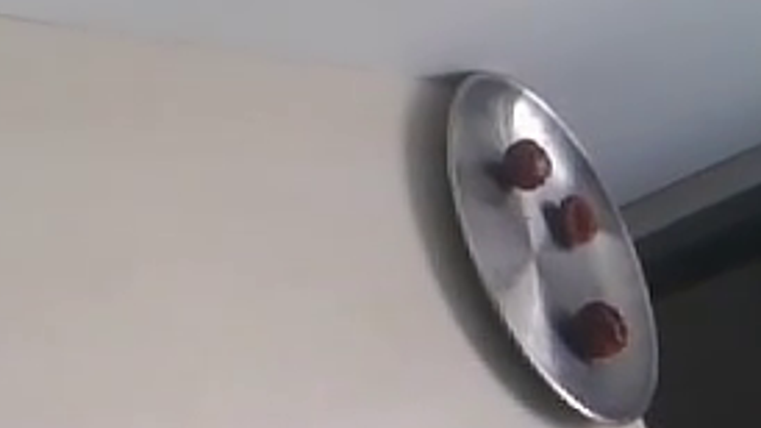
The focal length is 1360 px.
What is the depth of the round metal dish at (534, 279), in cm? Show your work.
Actual size ≈ 20.3 cm
Opposite edges: (466, 78), (636, 419)
Size in pixels = √((636 - 466)² + (419 - 78)²) = 381 px
Distance = focal length · actual size / size in pixels = 1360 · 20.3 / 381 = 72.5 cm
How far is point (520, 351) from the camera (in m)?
0.674
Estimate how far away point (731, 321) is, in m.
2.809
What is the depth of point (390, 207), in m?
0.641
